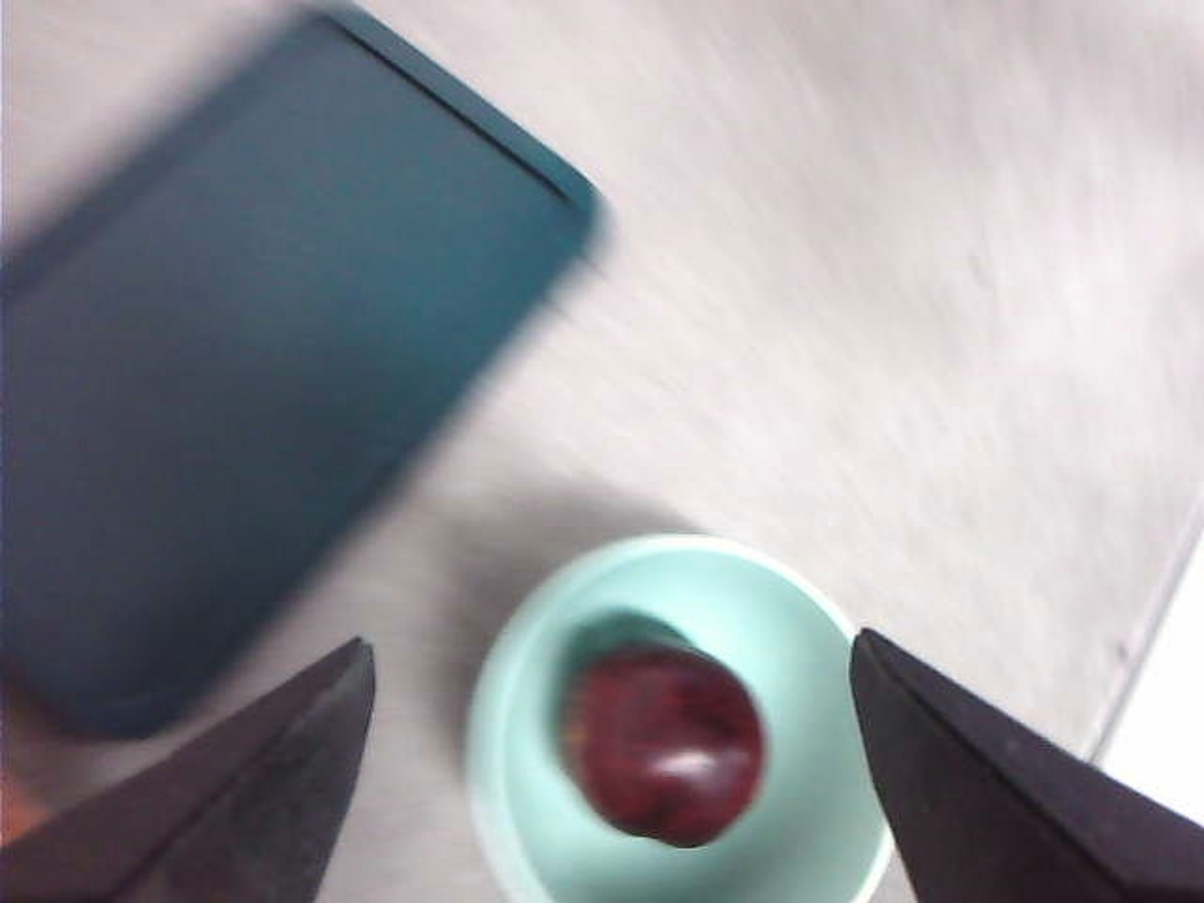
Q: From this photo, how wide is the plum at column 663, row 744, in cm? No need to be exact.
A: 6
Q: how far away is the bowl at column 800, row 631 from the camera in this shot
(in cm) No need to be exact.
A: 27
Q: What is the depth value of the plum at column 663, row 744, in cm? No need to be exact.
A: 24
